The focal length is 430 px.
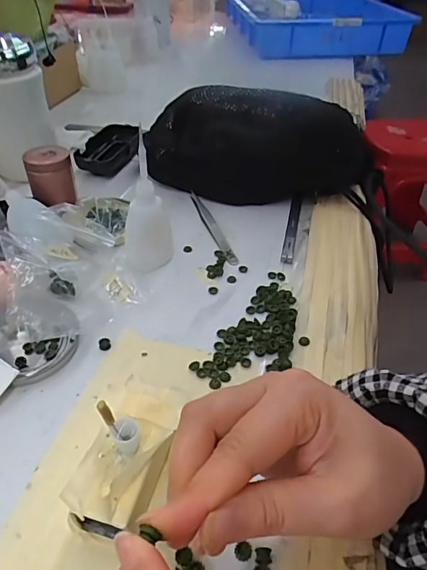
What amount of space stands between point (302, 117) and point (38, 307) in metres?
0.318

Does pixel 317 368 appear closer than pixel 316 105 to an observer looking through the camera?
Yes

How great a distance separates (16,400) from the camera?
290 mm

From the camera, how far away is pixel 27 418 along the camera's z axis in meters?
0.281

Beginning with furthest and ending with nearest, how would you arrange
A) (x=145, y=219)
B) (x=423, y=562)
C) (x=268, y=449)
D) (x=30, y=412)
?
(x=145, y=219)
(x=30, y=412)
(x=423, y=562)
(x=268, y=449)

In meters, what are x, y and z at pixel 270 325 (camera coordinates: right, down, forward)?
(0.046, 0.032, 0.342)

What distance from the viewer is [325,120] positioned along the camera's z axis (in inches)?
17.70

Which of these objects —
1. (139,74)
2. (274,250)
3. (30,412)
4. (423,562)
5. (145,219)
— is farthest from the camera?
(139,74)

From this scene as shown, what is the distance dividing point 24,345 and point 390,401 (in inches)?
10.01

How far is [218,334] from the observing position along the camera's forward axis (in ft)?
1.109

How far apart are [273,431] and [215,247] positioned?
270 millimetres

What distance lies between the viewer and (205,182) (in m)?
0.483

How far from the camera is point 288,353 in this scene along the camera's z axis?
323 millimetres

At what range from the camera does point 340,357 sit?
324mm

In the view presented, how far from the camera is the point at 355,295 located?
0.368m

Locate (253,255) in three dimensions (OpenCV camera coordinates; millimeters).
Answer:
(38, -29, 413)

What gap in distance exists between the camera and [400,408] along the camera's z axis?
0.789 ft

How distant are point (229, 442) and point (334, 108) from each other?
0.379 m

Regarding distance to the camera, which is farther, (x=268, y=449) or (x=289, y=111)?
(x=289, y=111)

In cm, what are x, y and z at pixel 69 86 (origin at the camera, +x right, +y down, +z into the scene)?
(-26.1, -36.0, 78.2)

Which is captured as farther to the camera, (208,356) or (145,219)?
(145,219)

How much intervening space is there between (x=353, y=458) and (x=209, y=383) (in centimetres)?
14.1

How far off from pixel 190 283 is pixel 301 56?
0.810 meters
